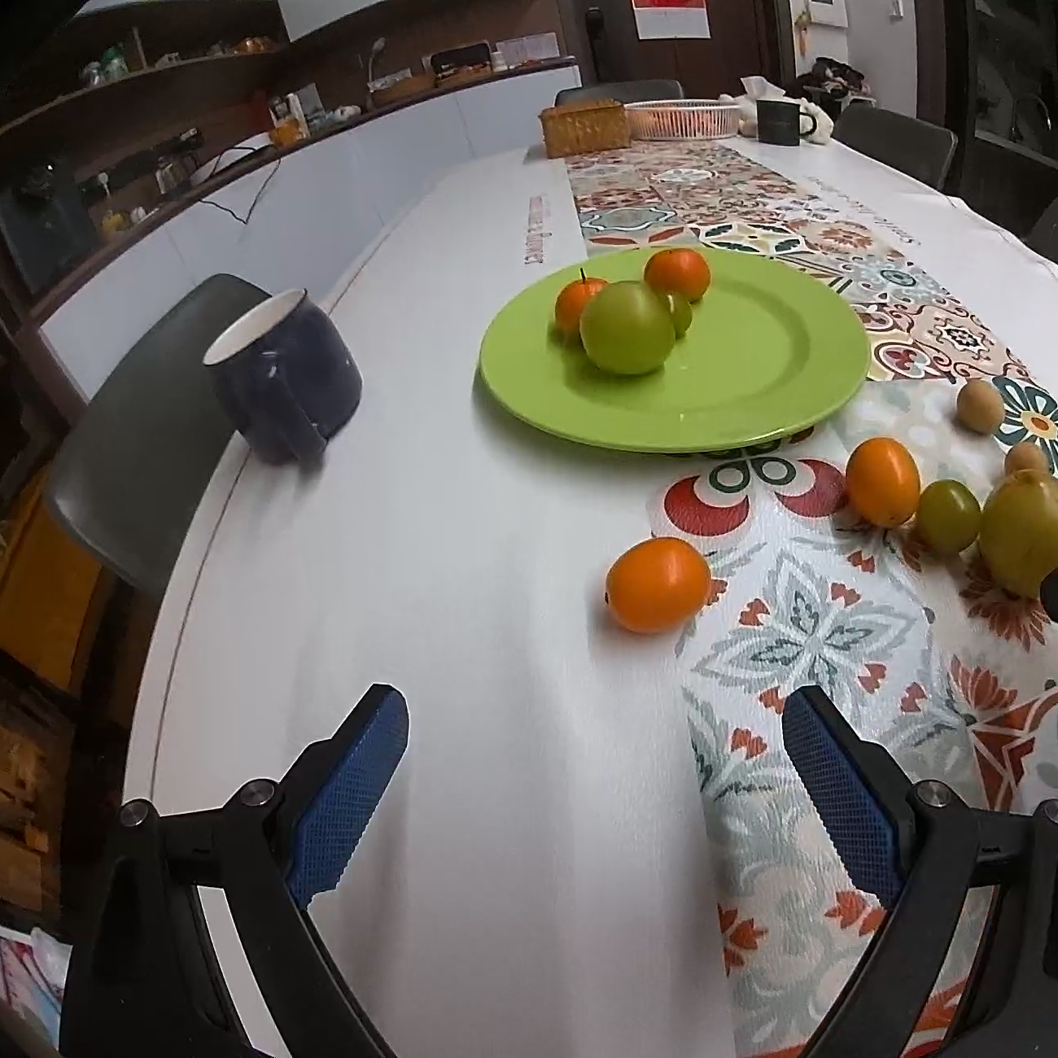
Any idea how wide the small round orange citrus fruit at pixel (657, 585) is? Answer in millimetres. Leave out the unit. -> 36
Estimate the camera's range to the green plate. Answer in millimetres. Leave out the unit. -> 250
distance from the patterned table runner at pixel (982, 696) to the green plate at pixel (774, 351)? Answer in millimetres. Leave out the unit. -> 204
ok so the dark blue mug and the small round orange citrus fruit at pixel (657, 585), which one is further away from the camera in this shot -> dark blue mug
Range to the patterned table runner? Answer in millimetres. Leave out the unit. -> 137
